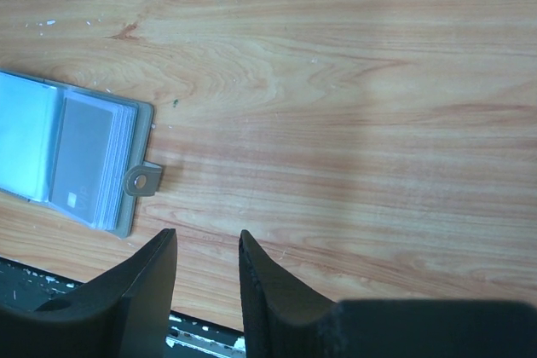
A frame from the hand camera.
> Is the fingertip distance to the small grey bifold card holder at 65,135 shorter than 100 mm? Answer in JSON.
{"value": false}
